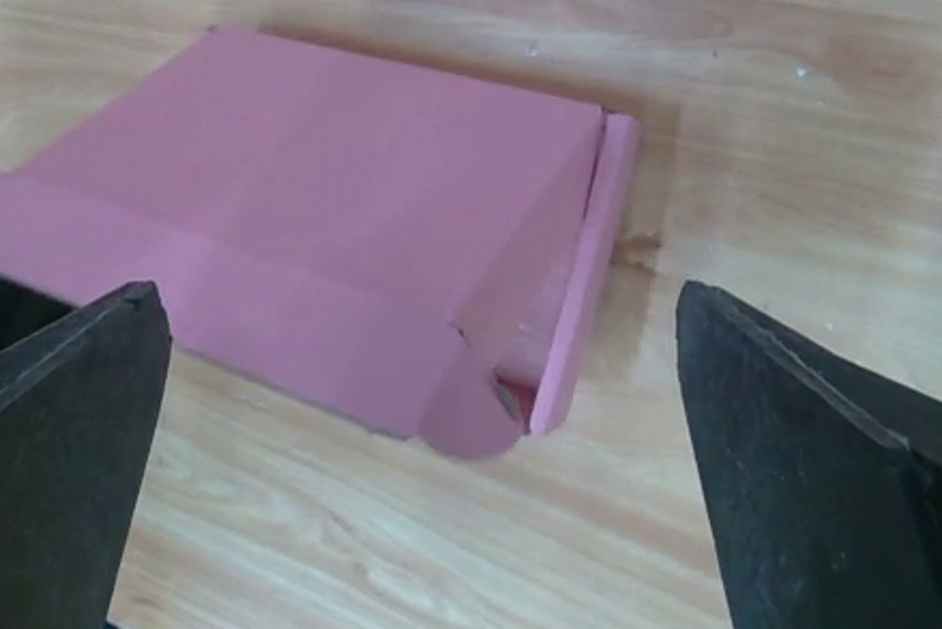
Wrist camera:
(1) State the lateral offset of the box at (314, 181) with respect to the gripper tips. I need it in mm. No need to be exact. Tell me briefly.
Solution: 18 mm left, approximately.
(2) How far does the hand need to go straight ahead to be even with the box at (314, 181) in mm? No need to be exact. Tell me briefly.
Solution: About 53 mm.
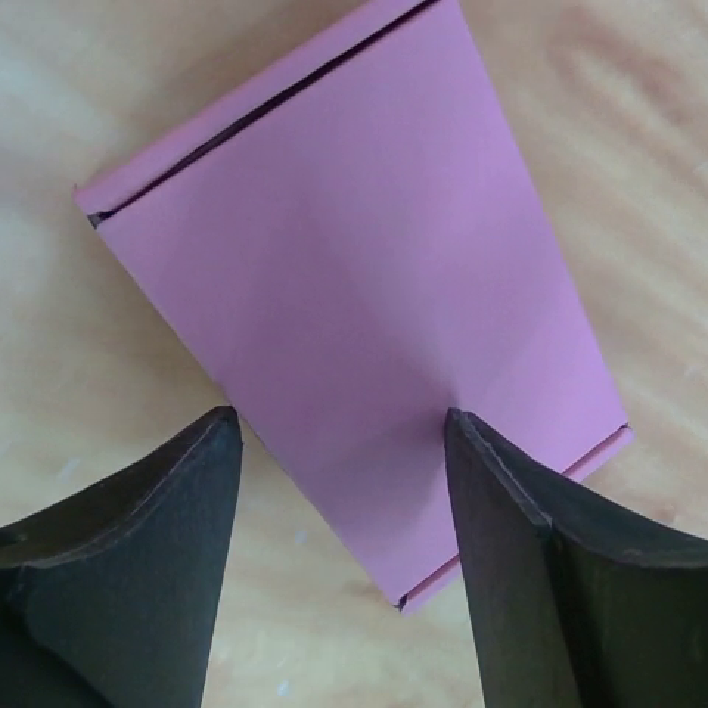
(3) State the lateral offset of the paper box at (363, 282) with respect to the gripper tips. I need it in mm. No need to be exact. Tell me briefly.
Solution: 9 mm right, approximately.
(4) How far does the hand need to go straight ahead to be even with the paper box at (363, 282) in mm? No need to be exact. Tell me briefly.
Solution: About 15 mm.
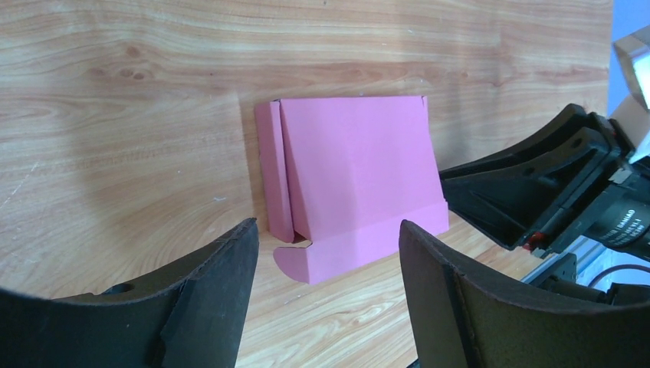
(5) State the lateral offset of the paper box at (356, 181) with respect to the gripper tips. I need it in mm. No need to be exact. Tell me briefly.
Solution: 17 mm right, approximately.
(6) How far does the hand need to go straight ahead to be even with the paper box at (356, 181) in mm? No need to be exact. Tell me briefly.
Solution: About 48 mm.
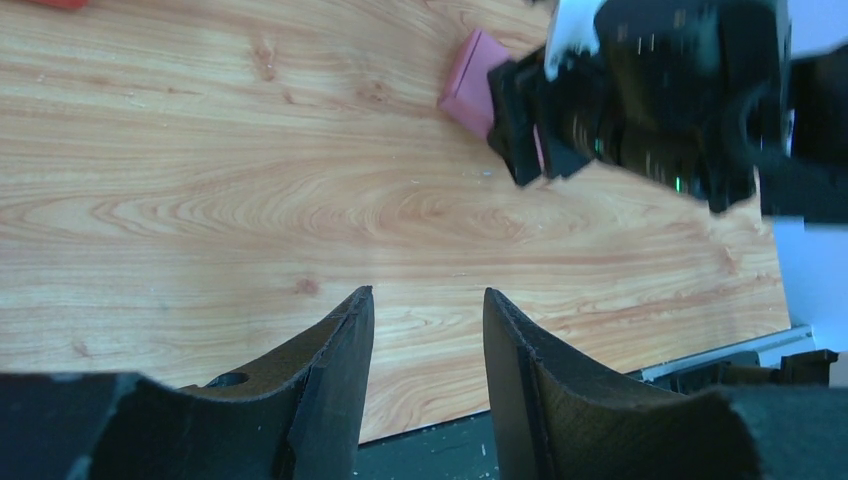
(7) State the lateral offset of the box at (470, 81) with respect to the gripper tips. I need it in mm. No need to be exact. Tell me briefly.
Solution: 35 mm right, approximately.
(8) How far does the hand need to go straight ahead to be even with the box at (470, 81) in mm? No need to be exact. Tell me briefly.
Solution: About 275 mm.
